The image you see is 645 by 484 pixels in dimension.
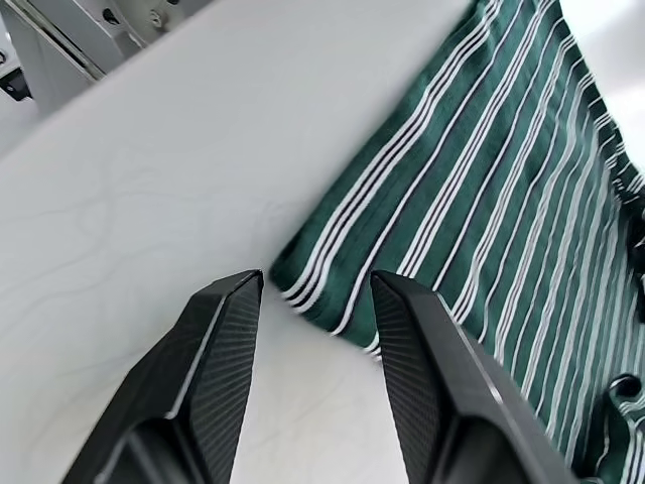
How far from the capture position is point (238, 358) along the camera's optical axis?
0.074 metres

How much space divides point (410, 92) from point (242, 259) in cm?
12.5

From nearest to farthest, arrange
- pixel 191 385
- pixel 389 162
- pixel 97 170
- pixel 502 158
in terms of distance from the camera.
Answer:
pixel 191 385 < pixel 97 170 < pixel 389 162 < pixel 502 158

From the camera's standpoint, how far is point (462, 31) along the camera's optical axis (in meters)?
0.193

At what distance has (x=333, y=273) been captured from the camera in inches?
4.39

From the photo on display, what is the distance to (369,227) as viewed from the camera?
12.5 centimetres

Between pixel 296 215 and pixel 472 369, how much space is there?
0.253 feet

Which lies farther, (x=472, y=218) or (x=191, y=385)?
(x=472, y=218)

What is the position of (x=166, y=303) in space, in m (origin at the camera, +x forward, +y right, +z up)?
(0.093, -0.046, -0.013)

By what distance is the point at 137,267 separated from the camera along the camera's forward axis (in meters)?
0.091

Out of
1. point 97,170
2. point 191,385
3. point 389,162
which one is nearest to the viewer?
point 191,385

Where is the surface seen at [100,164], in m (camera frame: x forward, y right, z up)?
(0.089, -0.064, 0.028)

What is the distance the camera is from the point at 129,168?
0.093m

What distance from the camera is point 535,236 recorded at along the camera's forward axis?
223 millimetres

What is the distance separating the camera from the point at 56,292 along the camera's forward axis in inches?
3.22

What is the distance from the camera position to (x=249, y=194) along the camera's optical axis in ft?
0.350

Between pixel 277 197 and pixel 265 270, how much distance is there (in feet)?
0.090

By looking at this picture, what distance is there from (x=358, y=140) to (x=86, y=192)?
0.330 ft

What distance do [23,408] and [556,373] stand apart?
304mm

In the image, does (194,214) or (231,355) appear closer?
(231,355)

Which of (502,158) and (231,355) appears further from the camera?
(502,158)

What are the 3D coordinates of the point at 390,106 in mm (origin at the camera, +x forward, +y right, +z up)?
(148, 34, 74)
